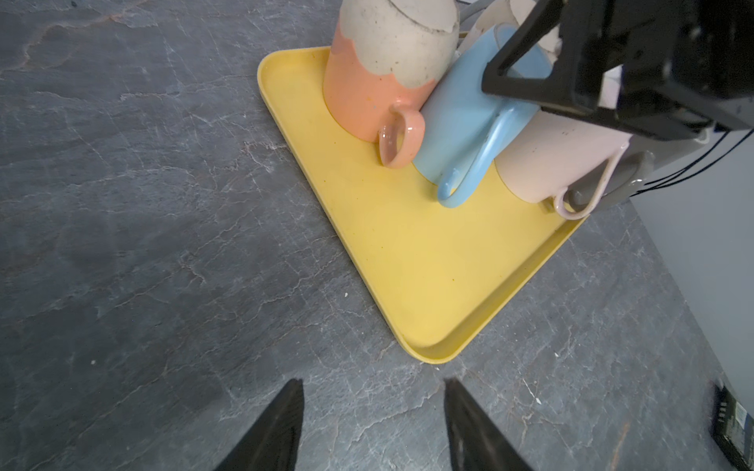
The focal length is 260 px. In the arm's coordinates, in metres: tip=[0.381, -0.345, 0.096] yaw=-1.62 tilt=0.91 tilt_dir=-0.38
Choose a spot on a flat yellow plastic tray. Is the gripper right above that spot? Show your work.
Flat yellow plastic tray: pixel (428, 265)
Where the gripper would land: (318, 375)
Offset right in the picture ~ 0.086 m
Offset up in the picture ~ 0.076 m
Picture right, in the arm's axes = (cos(yaw), sin(yaw)) = (cos(-1.62), sin(-1.62)) = (-0.049, -0.999)
Picture up, in the arm's axes = (-sin(yaw), cos(yaw)) = (0.999, -0.049)
Move = offset right * picture right + offset up * picture up = 0.086 * (-0.049, -0.999) + 0.076 * (0.999, -0.049) = (0.072, -0.090) m
New position = tip + move = (0.381, -0.345) + (0.072, -0.090) = (0.453, -0.435) m
Length of the move = sqrt(0.072**2 + (-0.090)**2) = 0.115 m
Lined up (within 0.02 m)? 0.115 >= 0.02, so no
